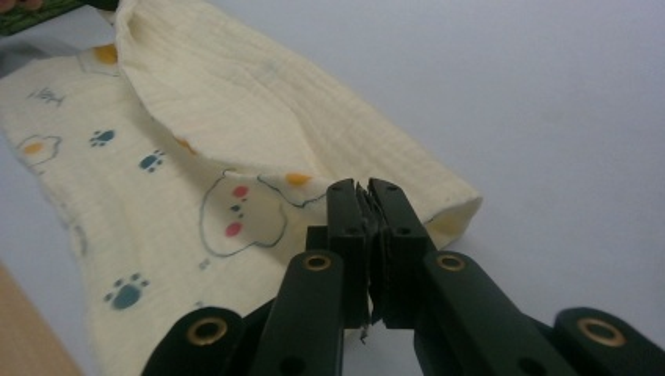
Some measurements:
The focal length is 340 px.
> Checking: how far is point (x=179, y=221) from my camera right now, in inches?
6.8 in or so.
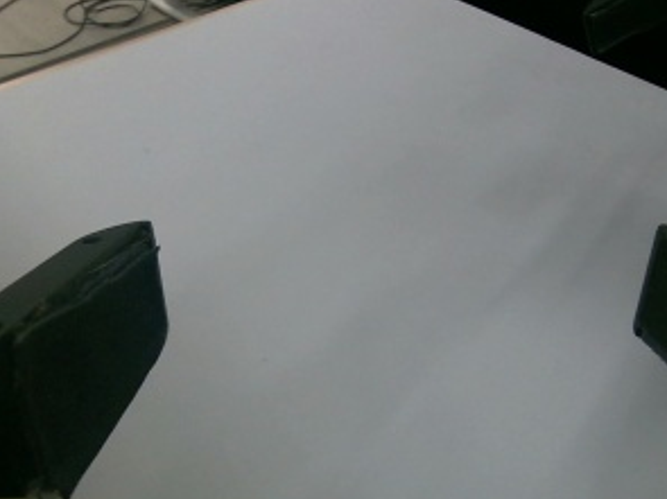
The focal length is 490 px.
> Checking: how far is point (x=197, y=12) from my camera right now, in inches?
70.4 in or so.
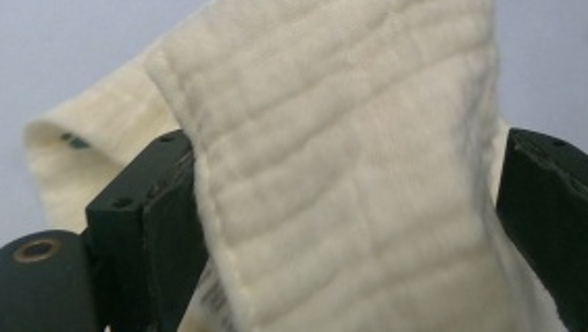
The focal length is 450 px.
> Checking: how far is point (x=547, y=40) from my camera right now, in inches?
7.4 in or so.
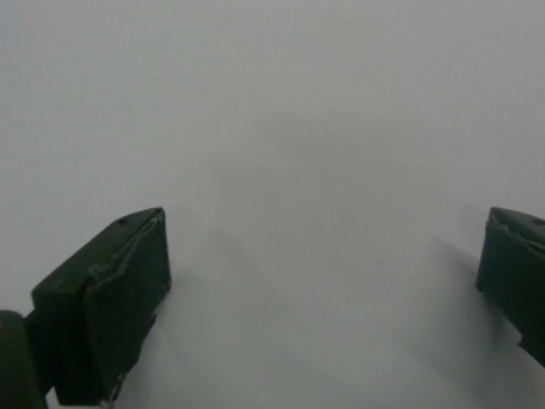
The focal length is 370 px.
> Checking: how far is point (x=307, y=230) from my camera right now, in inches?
4.3 in or so.
